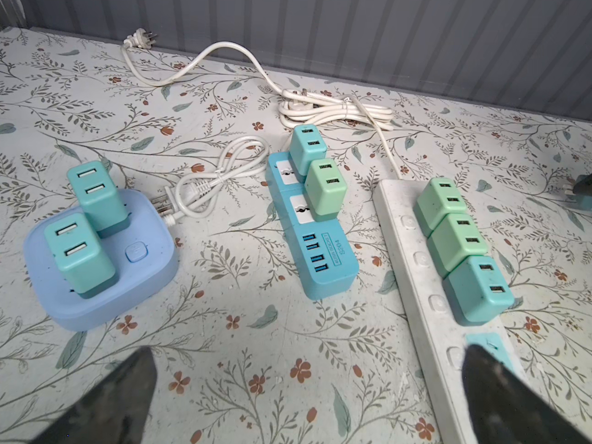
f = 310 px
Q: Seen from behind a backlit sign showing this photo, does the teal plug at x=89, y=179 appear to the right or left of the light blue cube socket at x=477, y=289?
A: right
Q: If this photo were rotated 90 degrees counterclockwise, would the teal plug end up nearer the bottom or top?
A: bottom
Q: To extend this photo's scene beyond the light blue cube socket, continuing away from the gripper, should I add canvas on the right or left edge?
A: right
